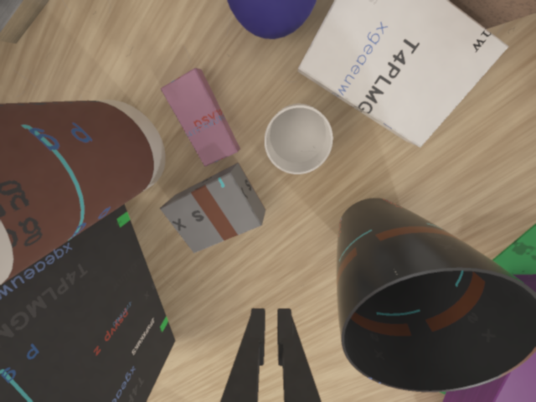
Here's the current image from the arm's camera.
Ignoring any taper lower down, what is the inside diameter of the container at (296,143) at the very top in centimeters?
approx. 3.5 cm
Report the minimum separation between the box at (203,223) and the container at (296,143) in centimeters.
approx. 2.5 cm
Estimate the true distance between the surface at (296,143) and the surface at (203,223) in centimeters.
approx. 8.0 cm
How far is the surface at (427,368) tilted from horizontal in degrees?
approx. 86°
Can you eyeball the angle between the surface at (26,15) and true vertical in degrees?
approx. 0°
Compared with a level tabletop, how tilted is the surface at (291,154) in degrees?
approx. 0°
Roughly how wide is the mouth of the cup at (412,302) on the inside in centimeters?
approx. 7.1 cm
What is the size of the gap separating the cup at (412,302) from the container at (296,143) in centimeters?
approx. 3.9 cm
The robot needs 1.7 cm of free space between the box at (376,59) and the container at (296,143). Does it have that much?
nope
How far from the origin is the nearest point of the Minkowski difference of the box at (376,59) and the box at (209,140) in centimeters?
approx. 5.1 cm
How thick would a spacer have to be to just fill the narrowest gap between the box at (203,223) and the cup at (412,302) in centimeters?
approx. 4.9 cm
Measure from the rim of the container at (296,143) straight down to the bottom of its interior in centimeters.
approx. 2.1 cm
